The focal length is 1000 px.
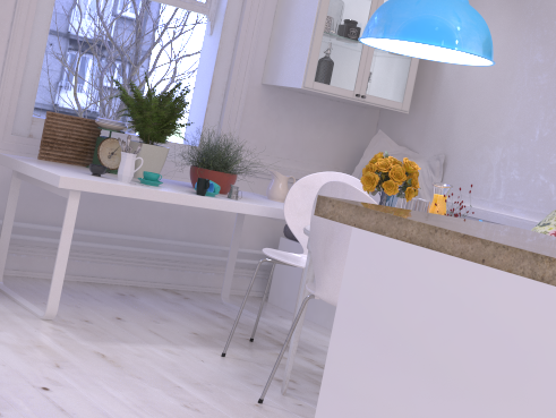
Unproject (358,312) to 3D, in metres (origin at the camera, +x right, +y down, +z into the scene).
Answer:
(0.16, 0.21, 2.05)

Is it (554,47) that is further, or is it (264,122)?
(264,122)

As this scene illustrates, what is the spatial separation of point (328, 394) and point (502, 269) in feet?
1.68

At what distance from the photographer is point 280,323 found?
529 centimetres

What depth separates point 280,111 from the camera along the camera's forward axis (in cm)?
593

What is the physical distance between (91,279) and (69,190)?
124 cm

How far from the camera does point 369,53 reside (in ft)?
18.8

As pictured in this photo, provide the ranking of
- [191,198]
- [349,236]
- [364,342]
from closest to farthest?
[364,342] < [349,236] < [191,198]

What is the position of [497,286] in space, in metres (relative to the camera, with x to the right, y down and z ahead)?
(0.38, 0.13, 1.78)

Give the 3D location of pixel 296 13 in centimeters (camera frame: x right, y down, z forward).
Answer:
(10, -111, 563)

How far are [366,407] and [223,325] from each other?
9.68ft

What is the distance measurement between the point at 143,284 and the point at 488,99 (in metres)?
2.19

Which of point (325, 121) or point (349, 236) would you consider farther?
point (325, 121)

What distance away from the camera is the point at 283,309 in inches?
225

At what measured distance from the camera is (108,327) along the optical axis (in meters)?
4.34

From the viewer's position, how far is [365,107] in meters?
6.22

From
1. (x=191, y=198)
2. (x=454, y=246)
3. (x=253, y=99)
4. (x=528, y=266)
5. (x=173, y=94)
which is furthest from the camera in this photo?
(x=253, y=99)

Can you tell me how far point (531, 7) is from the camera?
5.51 meters

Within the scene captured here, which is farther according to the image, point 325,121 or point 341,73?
point 325,121

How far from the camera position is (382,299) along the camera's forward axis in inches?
78.9

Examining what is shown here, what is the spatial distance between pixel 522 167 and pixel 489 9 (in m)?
0.97

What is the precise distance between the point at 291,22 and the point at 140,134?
1.31 meters

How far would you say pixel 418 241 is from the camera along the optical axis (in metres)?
1.94
